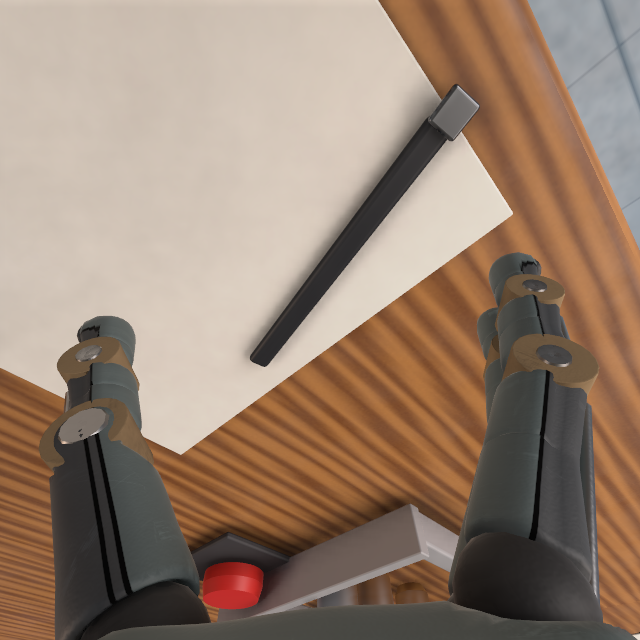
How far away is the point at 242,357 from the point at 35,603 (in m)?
0.657

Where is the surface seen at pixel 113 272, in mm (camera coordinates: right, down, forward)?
(-135, -31, 239)

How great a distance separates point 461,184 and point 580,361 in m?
0.170

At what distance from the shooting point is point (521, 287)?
0.093 metres

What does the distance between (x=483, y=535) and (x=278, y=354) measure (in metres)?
0.242

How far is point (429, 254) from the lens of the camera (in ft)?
0.779

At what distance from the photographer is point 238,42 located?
170mm

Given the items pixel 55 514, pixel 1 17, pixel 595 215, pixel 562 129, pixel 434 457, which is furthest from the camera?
pixel 434 457

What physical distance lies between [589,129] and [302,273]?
1.054m

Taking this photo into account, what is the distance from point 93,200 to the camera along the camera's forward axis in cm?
21.1

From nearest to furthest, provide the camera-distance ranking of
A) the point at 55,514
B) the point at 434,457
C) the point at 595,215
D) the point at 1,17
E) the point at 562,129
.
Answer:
the point at 55,514, the point at 1,17, the point at 562,129, the point at 595,215, the point at 434,457

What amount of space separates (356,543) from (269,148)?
0.424m

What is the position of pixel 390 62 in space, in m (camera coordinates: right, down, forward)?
(0.034, -0.124, 0.176)

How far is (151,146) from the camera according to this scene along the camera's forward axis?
7.68 inches

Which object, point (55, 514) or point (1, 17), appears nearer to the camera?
point (55, 514)

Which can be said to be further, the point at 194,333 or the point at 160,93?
the point at 194,333

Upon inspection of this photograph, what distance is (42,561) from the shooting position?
498 mm

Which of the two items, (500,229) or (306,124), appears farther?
(500,229)

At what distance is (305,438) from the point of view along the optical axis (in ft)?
1.158

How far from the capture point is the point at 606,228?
23.4cm

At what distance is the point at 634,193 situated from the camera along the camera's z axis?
1.011 m

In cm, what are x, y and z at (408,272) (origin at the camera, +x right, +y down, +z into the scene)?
(5.9, -3.2, 24.5)

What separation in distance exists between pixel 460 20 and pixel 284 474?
388 millimetres
